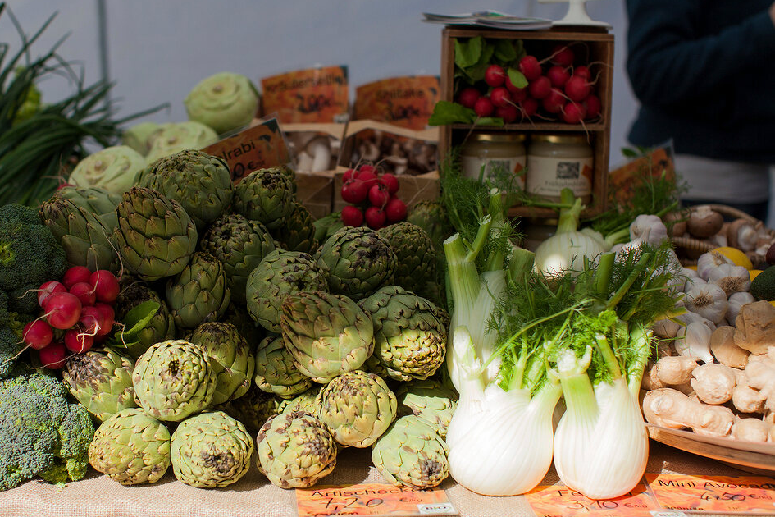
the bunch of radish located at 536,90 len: 27 centimeters
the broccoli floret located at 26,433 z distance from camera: 108 centimeters
